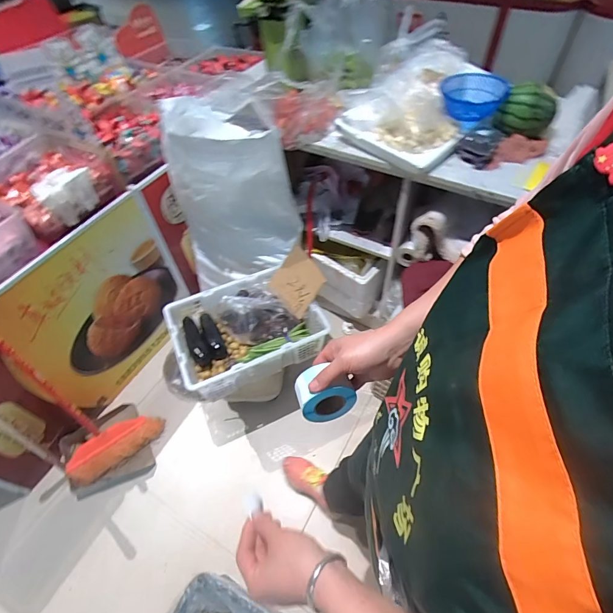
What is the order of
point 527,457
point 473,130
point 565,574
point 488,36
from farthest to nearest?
point 488,36 > point 473,130 > point 527,457 > point 565,574

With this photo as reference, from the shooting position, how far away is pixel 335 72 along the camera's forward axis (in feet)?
3.49

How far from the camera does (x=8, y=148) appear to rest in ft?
3.79

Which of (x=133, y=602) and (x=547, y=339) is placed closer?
(x=547, y=339)

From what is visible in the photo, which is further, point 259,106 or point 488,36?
point 488,36

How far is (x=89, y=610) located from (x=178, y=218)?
1.24 metres

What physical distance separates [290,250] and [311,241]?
0.10 meters

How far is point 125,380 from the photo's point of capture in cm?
143.0

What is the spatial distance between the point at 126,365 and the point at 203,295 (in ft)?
1.69

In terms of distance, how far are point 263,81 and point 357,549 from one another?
4.458ft

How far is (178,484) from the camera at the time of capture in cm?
124.8

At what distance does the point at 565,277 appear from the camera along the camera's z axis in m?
0.20

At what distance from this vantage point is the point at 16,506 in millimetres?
1182

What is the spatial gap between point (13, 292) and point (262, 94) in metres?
0.83

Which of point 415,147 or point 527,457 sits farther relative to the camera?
point 415,147

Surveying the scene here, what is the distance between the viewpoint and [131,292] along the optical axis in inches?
52.32

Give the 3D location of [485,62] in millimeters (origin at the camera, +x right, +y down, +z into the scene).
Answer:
(1064, -1444, 2168)

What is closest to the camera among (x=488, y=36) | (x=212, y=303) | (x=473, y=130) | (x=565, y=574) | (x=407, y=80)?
(x=565, y=574)

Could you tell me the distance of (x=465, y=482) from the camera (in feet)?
0.69

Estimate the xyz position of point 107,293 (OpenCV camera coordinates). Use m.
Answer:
(-0.655, -0.042, 1.223)

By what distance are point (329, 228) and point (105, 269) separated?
75.5 cm

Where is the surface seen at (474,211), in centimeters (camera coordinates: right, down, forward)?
(46.5, -26.2, 100.5)

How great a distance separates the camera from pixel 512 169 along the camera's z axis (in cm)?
93.5
